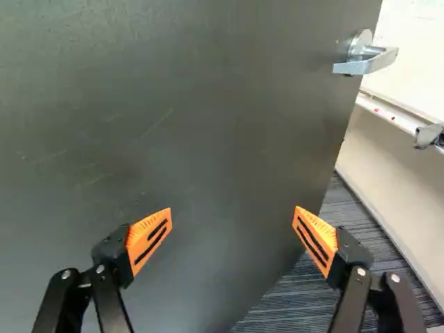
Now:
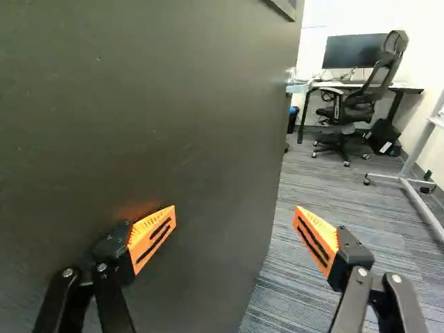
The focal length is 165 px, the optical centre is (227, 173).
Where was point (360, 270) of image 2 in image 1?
on the gripper
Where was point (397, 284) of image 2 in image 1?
on the gripper
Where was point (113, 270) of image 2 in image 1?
on the gripper
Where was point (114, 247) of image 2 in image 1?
on the gripper
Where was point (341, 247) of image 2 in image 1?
on the gripper
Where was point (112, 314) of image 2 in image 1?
on the gripper
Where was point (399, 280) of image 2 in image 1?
on the gripper
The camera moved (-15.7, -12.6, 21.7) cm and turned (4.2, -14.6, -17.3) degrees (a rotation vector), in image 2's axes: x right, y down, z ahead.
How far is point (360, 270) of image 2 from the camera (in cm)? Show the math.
Match in image 1: it moves with the camera, so can't triangulate
Depth ≈ 10.3 cm
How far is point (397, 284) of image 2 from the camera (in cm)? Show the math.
Match in image 1: it moves with the camera, so can't triangulate
Depth ≈ 9.1 cm
